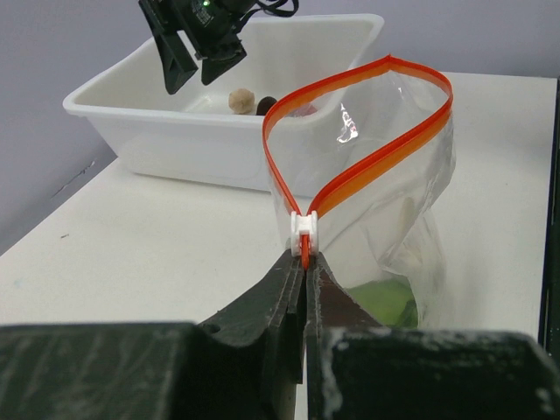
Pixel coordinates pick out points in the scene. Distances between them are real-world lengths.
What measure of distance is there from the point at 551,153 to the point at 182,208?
0.54 meters

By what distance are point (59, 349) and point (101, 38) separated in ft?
2.64

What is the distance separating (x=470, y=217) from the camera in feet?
1.48

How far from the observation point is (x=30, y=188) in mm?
662

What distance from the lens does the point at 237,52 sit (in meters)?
0.51

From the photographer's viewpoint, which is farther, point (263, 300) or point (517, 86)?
point (517, 86)

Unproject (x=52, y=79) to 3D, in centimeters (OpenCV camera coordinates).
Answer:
(-36.9, -21.4, 65.8)

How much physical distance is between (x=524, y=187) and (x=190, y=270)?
0.44 metres

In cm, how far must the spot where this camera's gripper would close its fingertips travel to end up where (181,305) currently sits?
34.3

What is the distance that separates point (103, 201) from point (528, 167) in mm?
638

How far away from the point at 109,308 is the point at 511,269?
468mm

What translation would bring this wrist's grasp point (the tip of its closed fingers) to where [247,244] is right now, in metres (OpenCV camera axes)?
(-0.052, 0.027, 0.350)

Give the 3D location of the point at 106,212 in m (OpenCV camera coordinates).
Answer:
(-0.265, 0.004, 0.612)

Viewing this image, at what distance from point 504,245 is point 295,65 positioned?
469mm

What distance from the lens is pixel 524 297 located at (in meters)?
0.36

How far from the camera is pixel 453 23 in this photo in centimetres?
69.9

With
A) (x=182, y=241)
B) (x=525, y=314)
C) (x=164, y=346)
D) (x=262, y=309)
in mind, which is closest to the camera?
(x=164, y=346)

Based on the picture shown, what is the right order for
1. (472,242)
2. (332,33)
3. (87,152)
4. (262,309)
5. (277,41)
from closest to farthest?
(262,309), (472,242), (332,33), (277,41), (87,152)

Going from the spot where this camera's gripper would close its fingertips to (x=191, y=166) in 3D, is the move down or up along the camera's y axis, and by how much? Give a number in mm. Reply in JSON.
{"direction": "up", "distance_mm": 81}

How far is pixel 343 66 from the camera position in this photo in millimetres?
647

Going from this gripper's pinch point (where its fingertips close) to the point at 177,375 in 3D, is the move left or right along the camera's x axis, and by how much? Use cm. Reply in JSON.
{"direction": "left", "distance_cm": 2.0}

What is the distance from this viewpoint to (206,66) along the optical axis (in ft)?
1.84

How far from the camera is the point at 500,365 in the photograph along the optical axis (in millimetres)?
30

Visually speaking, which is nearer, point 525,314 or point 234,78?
point 525,314

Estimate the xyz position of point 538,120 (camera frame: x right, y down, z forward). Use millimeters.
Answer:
(402, -140, 551)

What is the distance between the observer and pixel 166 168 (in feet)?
1.98

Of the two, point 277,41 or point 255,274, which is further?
point 277,41
